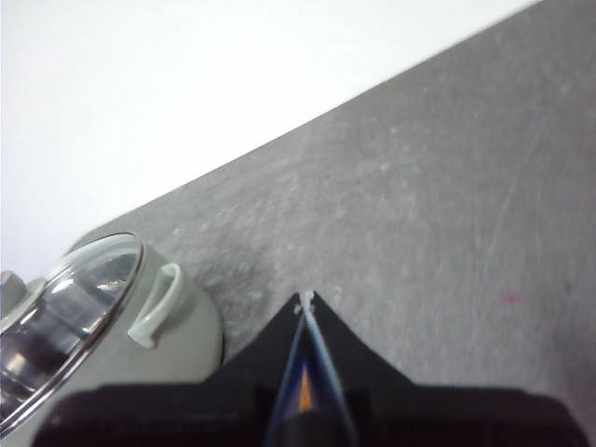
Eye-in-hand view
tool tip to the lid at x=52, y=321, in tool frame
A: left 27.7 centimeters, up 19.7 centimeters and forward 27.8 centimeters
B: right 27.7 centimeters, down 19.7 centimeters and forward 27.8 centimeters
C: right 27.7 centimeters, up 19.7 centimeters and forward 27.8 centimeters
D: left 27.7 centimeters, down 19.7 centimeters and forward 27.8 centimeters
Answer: D
